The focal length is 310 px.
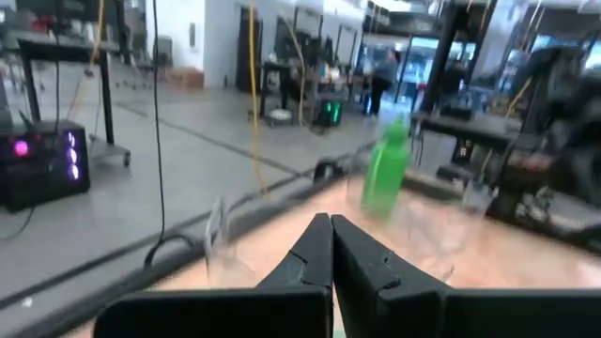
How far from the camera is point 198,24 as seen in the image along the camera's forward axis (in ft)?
17.735

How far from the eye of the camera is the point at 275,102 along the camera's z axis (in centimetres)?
474.9

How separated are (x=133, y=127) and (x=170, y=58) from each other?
258.7 centimetres

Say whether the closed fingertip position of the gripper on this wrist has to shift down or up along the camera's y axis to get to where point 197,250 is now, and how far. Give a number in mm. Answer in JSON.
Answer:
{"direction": "down", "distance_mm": 88}

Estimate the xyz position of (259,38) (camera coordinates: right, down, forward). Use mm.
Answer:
(-678, -2093, 4734)

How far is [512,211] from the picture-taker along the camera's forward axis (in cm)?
66.8

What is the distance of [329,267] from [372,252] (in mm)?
14

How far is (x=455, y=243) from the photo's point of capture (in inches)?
22.14

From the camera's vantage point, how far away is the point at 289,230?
1.707 feet

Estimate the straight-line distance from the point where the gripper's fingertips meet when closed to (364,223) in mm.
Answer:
490

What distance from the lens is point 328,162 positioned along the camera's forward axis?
79.0 cm

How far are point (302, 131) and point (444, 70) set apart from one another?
126.21 inches

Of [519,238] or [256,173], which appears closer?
[519,238]

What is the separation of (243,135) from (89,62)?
1.790 m

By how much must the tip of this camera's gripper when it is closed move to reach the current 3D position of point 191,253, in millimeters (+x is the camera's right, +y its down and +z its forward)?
(-160, 90, 297)

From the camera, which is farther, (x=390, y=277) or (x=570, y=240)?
(x=570, y=240)

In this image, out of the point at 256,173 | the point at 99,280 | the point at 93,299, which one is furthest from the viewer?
the point at 256,173

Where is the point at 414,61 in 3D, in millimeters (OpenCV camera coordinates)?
(1687, -1671, 4576)

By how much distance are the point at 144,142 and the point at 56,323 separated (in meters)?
3.181

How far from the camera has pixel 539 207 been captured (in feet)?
2.255

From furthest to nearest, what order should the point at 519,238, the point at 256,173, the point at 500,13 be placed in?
the point at 256,173 → the point at 500,13 → the point at 519,238

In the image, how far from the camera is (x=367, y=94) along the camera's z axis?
4.911 metres

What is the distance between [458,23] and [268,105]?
3.870 m

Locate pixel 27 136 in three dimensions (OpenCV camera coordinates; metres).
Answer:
(-1.591, -0.204, 1.738)

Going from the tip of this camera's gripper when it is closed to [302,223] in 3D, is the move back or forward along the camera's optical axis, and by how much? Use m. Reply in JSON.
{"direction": "forward", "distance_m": 0.438}

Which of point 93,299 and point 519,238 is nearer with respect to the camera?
point 93,299

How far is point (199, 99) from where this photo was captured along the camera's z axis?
5186mm
